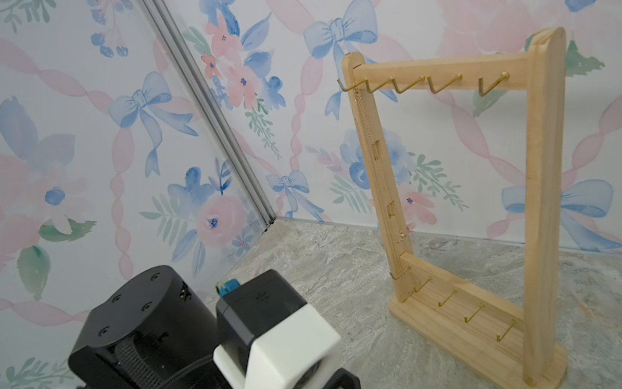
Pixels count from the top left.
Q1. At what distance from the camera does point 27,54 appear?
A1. Somewhere near 63.6 cm.

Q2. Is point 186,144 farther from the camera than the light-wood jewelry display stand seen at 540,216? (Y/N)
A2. Y

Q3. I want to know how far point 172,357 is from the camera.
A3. 19.7 cm, roughly.

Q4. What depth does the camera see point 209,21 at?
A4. 73.8 cm or so.

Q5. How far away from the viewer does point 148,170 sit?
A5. Looks like 78.7 cm.

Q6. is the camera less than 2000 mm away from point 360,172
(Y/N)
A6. Y

